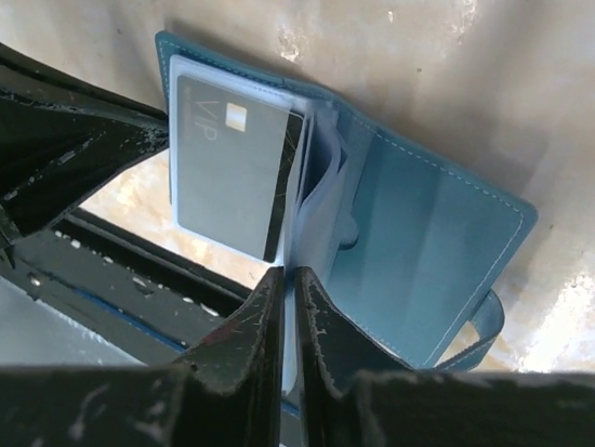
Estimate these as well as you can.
Looking at this photo, which direction (right or left) should the gripper shift to line up with the card holder at column 409, row 232?
Answer:
right
The grey credit card is the destination. Which way should the card holder at column 409, row 232 be pushed: left or right?
Answer:
left
Does pushing the gripper 5 centimetres ahead make its fingertips overshoot the card holder at column 409, row 232? Write 1 for yes and 0 for no.
Answer:
1
If the gripper moves 3 centimetres forward, will its fingertips overshoot the grey credit card? Write 1 for yes and 0 for no.
Answer:
0
